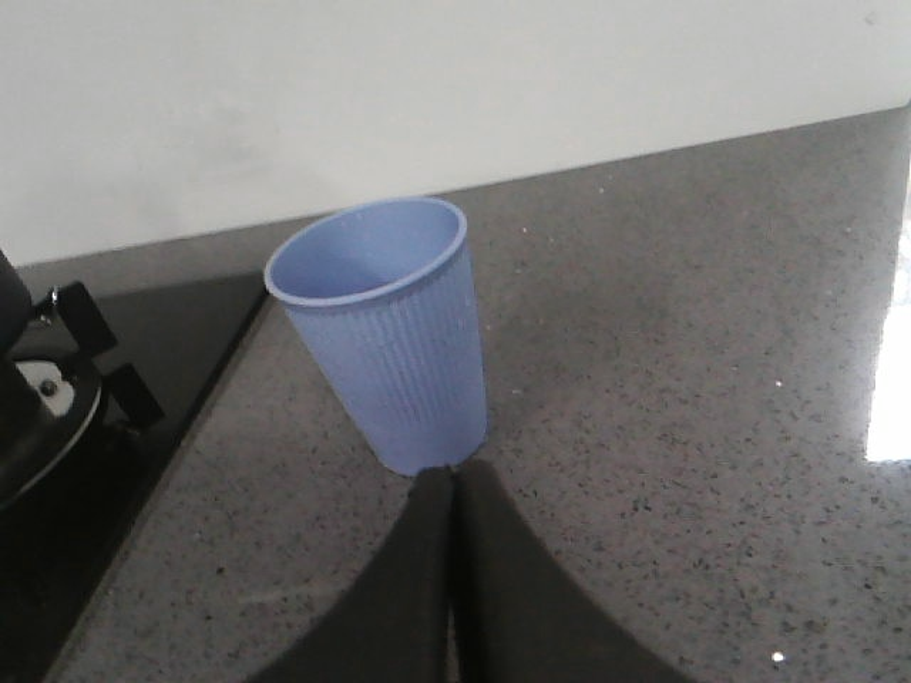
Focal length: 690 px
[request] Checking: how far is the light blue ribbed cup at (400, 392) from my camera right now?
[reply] 274 mm, roughly.
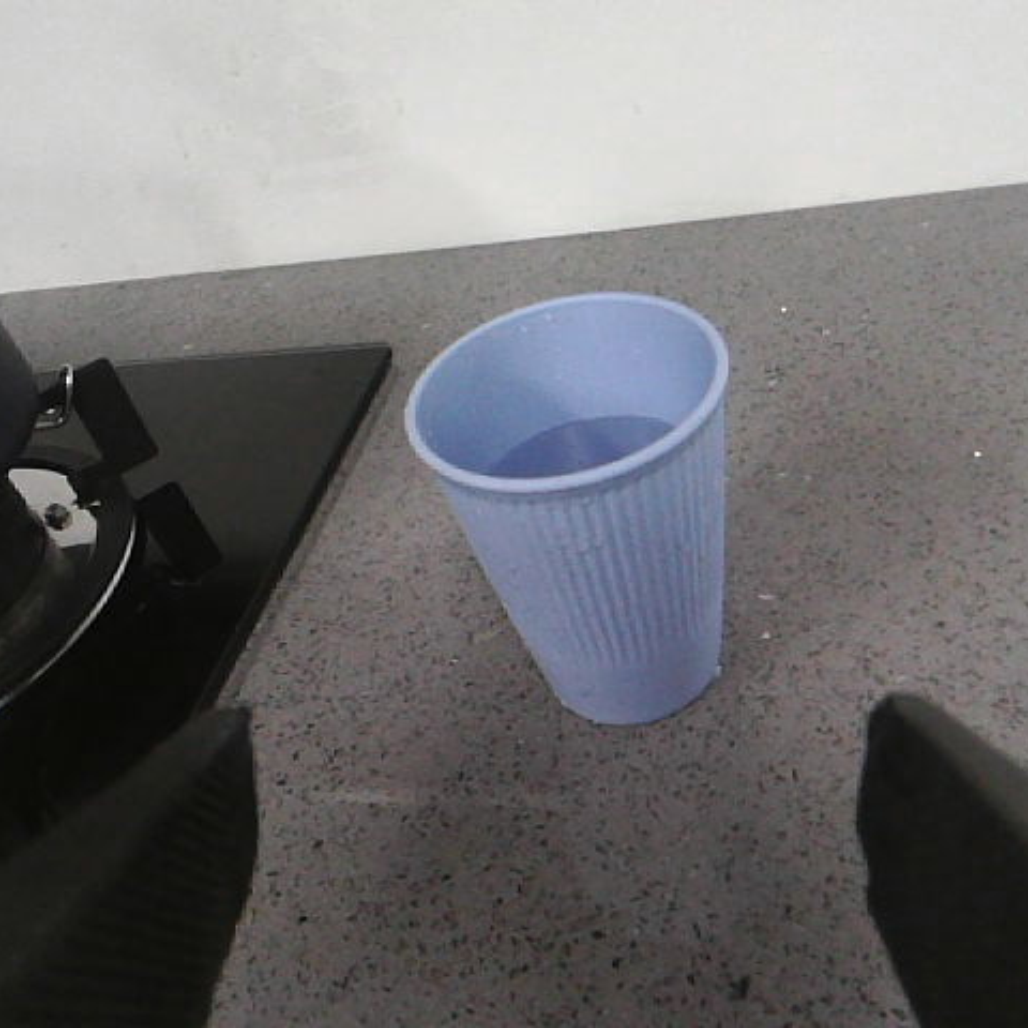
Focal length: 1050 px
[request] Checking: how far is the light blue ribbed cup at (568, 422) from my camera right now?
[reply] 311 mm, roughly.
